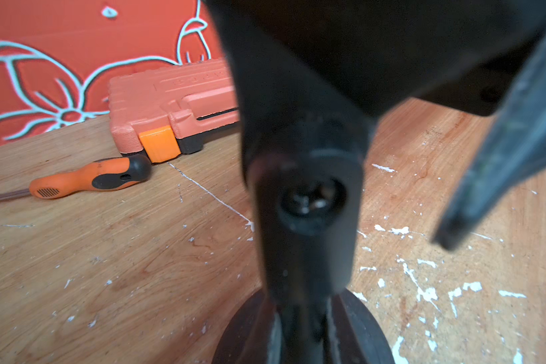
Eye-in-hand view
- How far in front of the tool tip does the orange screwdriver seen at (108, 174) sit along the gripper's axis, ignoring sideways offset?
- 14.8 cm
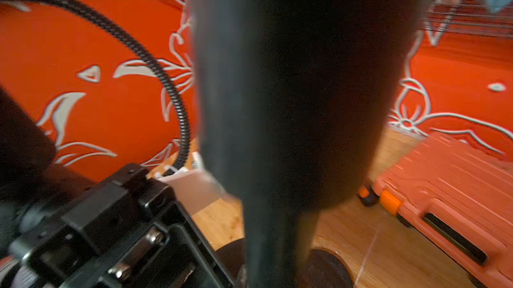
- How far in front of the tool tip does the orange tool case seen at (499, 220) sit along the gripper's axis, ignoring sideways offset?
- 18.2 cm
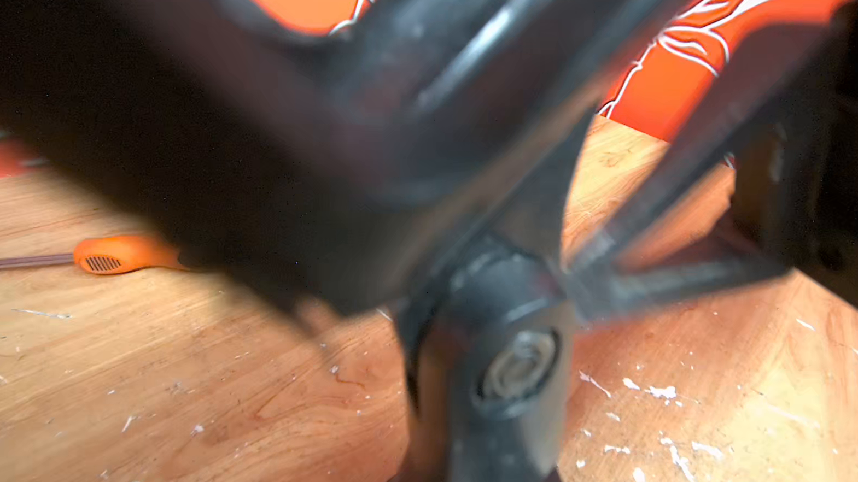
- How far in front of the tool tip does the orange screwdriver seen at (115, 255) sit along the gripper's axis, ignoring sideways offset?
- 13.9 cm
